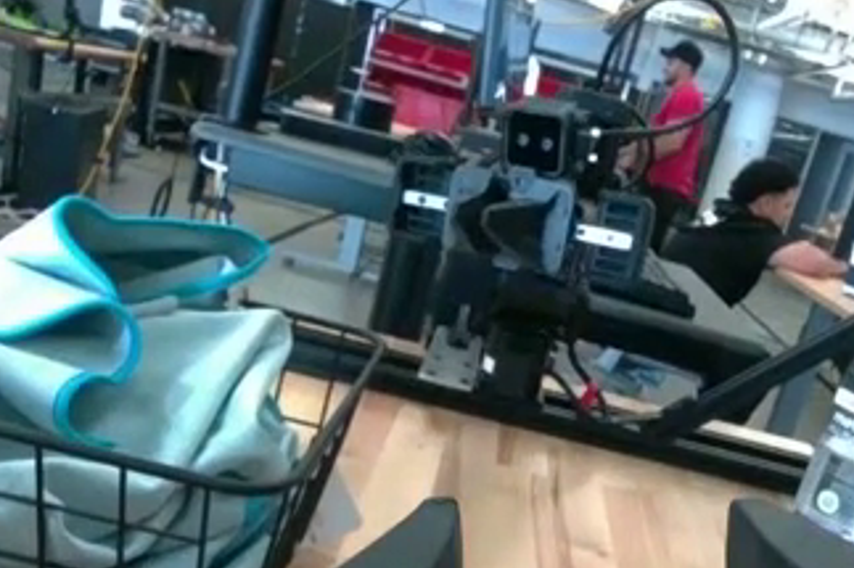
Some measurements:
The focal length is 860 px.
Compared with the fingertips, the cloth at (x=51, y=334) sits off to the side by 8.1 in to the left.
The approach-axis offset between the TCP and the cloth at (x=51, y=334) is 9.5 in.
